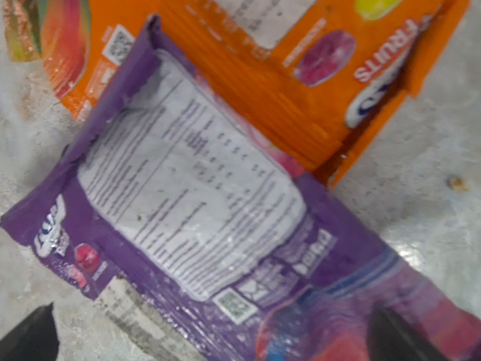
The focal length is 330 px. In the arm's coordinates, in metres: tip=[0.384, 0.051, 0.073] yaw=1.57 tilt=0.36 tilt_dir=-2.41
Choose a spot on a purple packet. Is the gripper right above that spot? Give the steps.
Purple packet: pixel (180, 219)
Going straight down, the gripper lands at: (218, 297)
Gap right in the picture ≈ -0.011 m
Gap up in the picture ≈ 0.026 m
Picture right, in the arm's axes = (cos(yaw), sin(yaw)) = (cos(1.57), sin(1.57)) = (0.001, 1.000)
Picture up, in the arm's axes = (-sin(yaw), cos(yaw)) = (-1.000, 0.001)
Move = gap right × picture right + gap up × picture up = -0.011 × (0.001, 1.000) + 0.026 × (-1.000, 0.001) = (-0.026, -0.011) m
Goal = tip + move = (0.384, 0.051) + (-0.026, -0.011) = (0.358, 0.040) m
Length of the move = √((-0.026)² + (-0.011)²) = 0.028 m
Lined up (within 0.02 m)? 0.028 ≥ 0.02, so no
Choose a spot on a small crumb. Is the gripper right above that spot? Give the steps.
Small crumb: pixel (456, 182)
Going straight down, the gripper lands at: (218, 297)
Gap right in the picture ≈ 0.082 m
Gap up in the picture ≈ 0.027 m
Picture right, in the arm's axes = (cos(yaw), sin(yaw)) = (cos(1.57), sin(1.57)) = (0.001, 1.000)
Picture up, in the arm's axes = (-sin(yaw), cos(yaw)) = (-1.000, 0.001)
Move = gap right × picture right + gap up × picture up = 0.082 × (0.001, 1.000) + 0.027 × (-1.000, 0.001) = (-0.027, 0.082) m
Goal = tip + move = (0.384, 0.051) + (-0.027, 0.082) = (0.357, 0.133) m
Length of the move = √((-0.027)² + 0.082²) = 0.086 m
Lined up (within 0.02 m)? 0.086 ≥ 0.02, so no
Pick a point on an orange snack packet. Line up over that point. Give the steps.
Orange snack packet: pixel (295, 4)
Going straight down, the gripper lands at: (218, 297)
Gap right in the picture ≈ 0.020 m
Gap up in the picture ≈ 0.084 m
Picture right, in the arm's axes = (cos(yaw), sin(yaw)) = (cos(1.57), sin(1.57)) = (0.001, 1.000)
Picture up, in the arm's axes = (-sin(yaw), cos(yaw)) = (-1.000, 0.001)
Move = gap right × picture right + gap up × picture up = 0.020 × (0.001, 1.000) + 0.084 × (-1.000, 0.001) = (-0.084, 0.020) m
Goal = tip + move = (0.384, 0.051) + (-0.084, 0.020) = (0.300, 0.071) m
Length of the move = √((-0.084)² + 0.020²) = 0.086 m
Lined up before moving (within 0.02 m)? 0.086 ≥ 0.02, so no
